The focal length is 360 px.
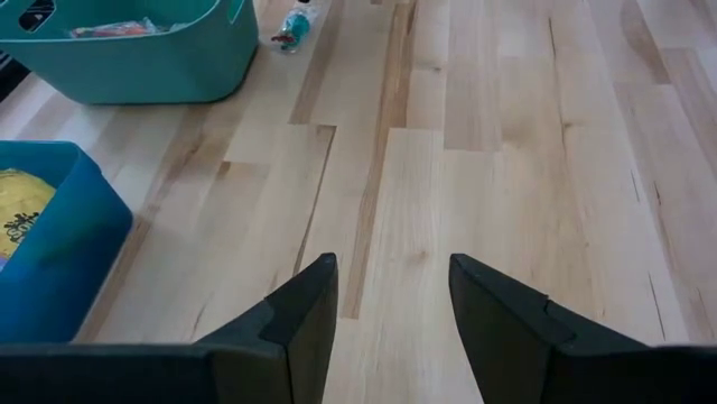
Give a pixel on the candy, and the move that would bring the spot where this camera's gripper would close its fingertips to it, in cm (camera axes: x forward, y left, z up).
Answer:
[294,28], offset (26.1, 7.9, 20.0)

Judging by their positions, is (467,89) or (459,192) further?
(467,89)

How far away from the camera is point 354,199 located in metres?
0.260

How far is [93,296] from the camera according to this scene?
0.237 meters

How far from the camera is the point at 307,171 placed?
0.915 ft

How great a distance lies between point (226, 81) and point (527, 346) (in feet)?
1.069

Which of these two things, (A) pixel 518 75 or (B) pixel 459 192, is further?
(A) pixel 518 75

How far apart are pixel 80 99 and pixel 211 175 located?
172mm

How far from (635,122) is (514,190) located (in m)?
0.114

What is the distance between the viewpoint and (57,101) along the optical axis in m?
0.360

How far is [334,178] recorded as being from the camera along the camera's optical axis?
0.893ft

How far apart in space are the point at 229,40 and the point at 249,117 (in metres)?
0.064

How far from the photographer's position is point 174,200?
0.277m

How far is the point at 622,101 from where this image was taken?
28.2cm

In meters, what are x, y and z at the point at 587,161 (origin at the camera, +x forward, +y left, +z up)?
(0.256, -0.161, 0.031)

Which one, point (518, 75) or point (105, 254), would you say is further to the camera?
point (518, 75)

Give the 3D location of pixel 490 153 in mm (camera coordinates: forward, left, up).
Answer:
(270, -96, 39)

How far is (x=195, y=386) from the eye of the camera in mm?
36
